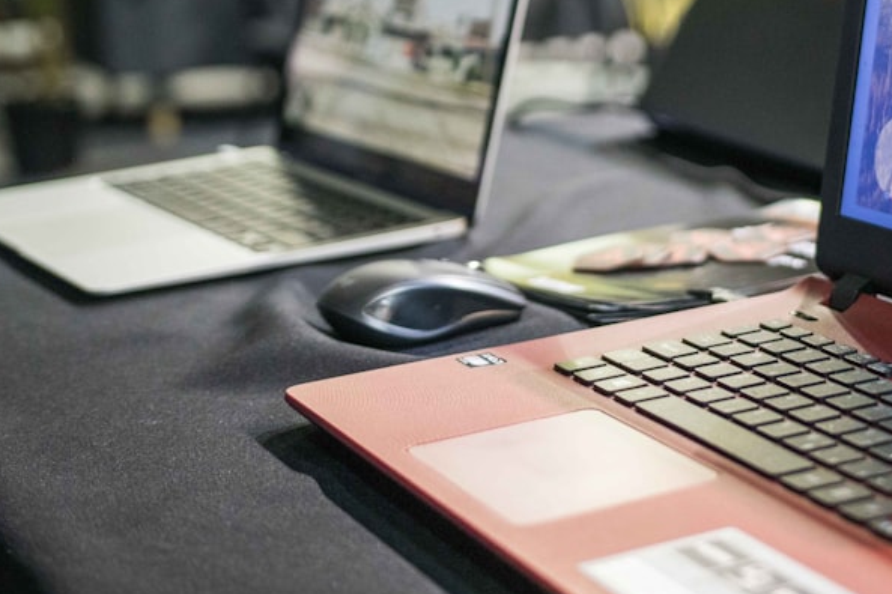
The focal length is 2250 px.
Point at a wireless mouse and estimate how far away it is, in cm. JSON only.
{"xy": [415, 301], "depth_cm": 107.1}
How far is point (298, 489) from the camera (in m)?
0.917
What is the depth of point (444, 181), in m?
1.318
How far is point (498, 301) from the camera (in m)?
1.095
